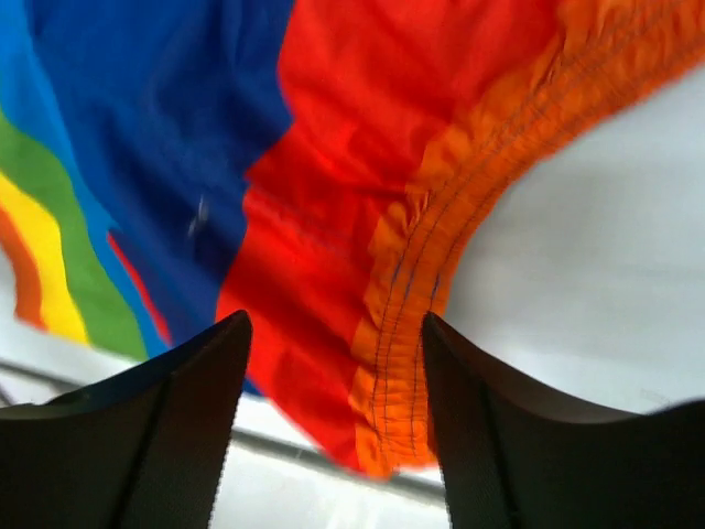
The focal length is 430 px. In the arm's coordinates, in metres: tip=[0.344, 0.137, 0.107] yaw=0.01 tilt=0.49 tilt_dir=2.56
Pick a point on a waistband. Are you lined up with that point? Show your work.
Waistband: pixel (419, 299)
Spot straight below the gripper: (394, 235)
Gap right in the image ≈ 0.017 m
Gap up in the image ≈ -0.024 m
Image right, in the arm's axes = (cos(yaw), sin(yaw)) = (cos(0.01), sin(0.01)) = (1.000, 0.010)
Image up, in the arm's axes = (-sin(yaw), cos(yaw)) = (-0.010, 1.000)
Move = gap right × image right + gap up × image up = 0.017 × (1.000, 0.010) + (-0.024) × (-0.010, 1.000) = (0.017, -0.024) m
New position = tip + move = (0.344, 0.137) + (0.017, -0.024) = (0.361, 0.113) m
Length of the move = √(0.017² + (-0.024)²) = 0.029 m
Lined up (within 0.02 m)? 0.029 ≥ 0.02, so no
